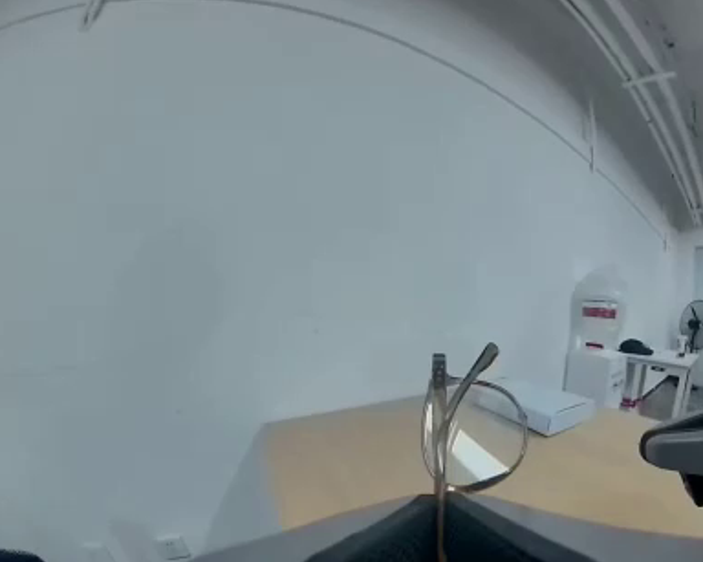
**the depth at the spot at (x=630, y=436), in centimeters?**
38.2 cm from the camera.

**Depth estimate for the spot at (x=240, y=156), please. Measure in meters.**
It's about 0.786 m away.

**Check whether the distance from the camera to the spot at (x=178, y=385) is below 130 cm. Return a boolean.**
true

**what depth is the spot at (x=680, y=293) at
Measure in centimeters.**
I'd estimate 239.9 cm.

